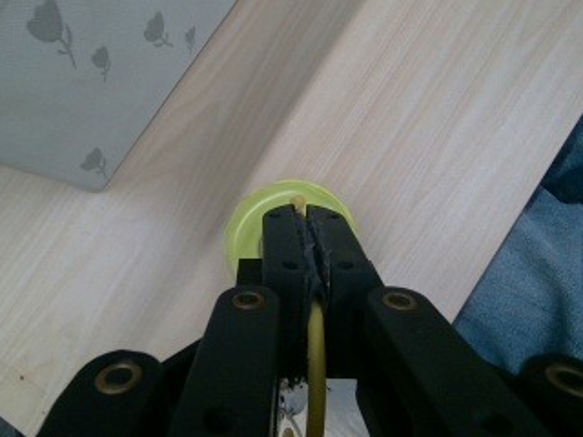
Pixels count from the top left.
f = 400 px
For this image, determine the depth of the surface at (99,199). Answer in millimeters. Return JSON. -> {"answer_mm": 305}
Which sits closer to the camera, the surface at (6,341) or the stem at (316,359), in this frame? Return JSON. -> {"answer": "stem at (316,359)"}
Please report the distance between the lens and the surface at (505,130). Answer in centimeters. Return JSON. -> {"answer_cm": 30.5}
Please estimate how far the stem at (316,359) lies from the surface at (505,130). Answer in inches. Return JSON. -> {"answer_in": 11.3}
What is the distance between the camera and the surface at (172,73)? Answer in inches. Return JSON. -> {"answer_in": 11.2}
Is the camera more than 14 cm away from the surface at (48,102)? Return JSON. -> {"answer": true}
